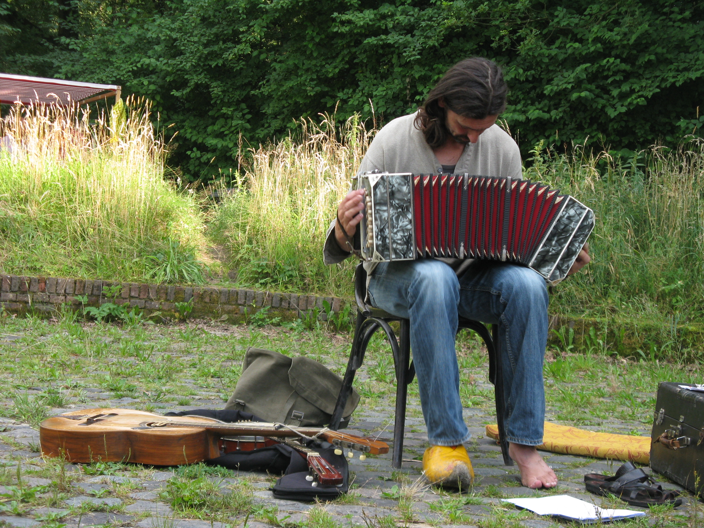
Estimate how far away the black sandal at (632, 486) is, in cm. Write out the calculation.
Edge pixels: (584, 475), (680, 504)
True span: about 31.8 cm
Span in the image = sqrt((680 - 584)^2 + (504 - 475)^2) = 100 px
Focal length: about 650 px
Depth = focal length * true span / span in the image = 650 * 31.8 / 100 = 206.7 cm
